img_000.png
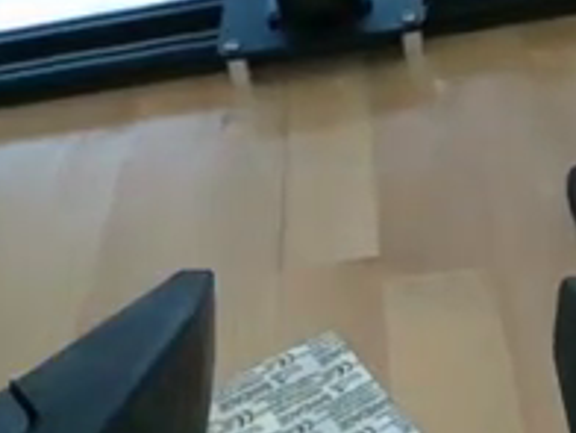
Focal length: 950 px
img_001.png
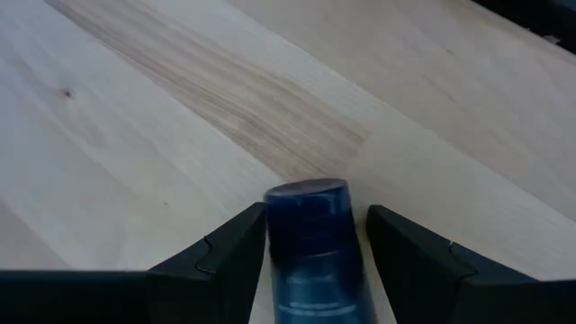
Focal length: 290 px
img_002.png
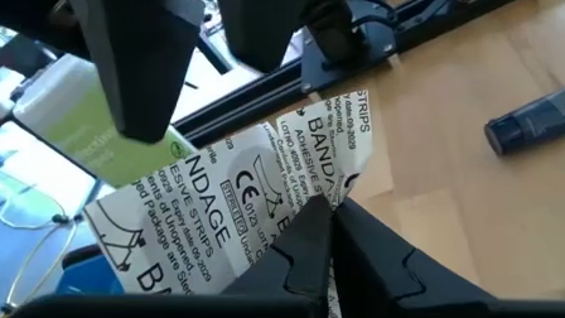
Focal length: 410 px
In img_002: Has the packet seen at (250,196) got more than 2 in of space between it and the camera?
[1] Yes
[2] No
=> 1
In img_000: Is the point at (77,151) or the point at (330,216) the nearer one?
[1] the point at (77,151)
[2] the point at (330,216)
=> 2
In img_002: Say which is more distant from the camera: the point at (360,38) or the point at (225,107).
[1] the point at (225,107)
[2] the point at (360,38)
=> 1
